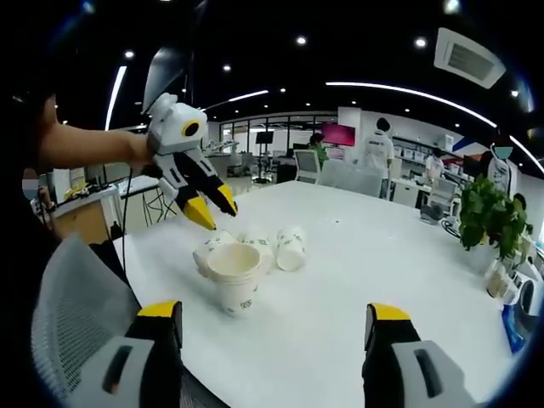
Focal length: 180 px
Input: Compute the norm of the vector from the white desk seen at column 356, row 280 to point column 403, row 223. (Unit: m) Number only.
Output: 0.521
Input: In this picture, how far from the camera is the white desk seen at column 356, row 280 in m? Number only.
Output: 0.328
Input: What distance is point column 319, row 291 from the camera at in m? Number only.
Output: 0.304
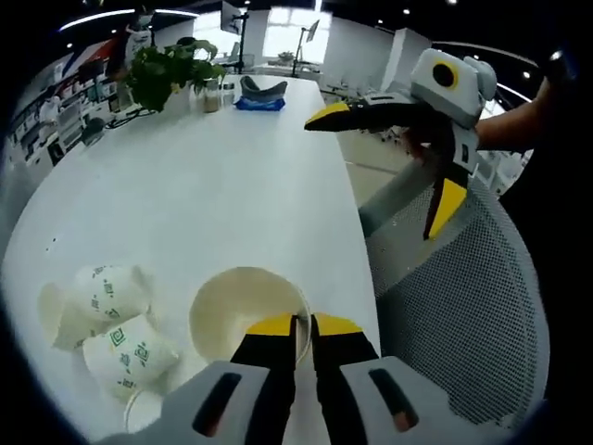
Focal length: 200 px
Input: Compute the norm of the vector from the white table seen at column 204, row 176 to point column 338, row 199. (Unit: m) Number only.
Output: 0.241
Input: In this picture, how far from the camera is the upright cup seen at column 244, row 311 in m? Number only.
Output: 0.123
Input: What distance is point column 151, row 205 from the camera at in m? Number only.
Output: 0.252
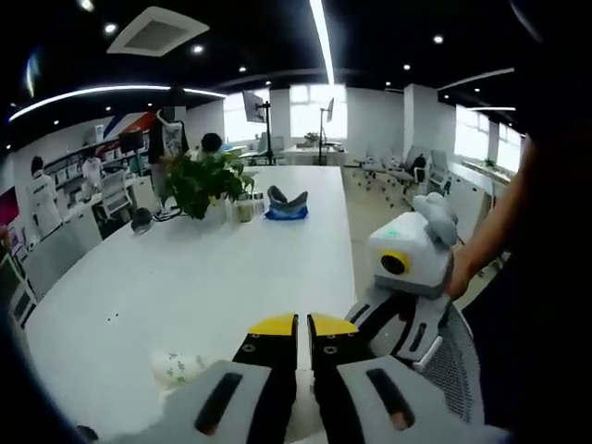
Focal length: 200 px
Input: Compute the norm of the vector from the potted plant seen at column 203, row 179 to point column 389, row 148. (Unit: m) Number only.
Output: 5.515
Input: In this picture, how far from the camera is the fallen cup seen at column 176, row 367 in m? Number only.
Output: 0.200
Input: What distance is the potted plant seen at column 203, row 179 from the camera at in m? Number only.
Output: 0.662
